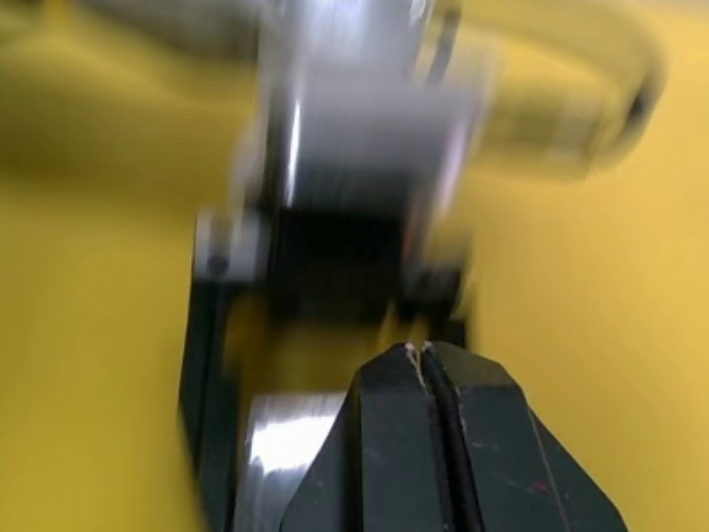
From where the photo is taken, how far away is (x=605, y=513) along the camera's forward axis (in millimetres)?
64

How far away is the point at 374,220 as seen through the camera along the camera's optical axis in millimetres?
173

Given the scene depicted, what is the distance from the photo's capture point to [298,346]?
185 millimetres

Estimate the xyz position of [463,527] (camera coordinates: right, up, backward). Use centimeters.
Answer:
(1.0, -2.4, -6.2)

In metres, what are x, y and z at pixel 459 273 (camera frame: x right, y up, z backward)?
(0.031, -0.003, -0.206)

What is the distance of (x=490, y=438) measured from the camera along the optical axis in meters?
0.068

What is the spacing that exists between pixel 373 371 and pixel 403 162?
9.3 centimetres

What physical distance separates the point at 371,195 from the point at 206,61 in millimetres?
85

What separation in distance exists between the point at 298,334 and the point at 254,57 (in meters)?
0.087

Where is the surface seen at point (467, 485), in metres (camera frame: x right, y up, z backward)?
(0.010, -0.021, -0.065)

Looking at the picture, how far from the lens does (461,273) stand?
20.6 cm

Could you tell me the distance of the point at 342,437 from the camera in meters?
0.073

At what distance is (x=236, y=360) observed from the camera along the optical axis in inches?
7.15

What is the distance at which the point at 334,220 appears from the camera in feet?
0.563

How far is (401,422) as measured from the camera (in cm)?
7.0
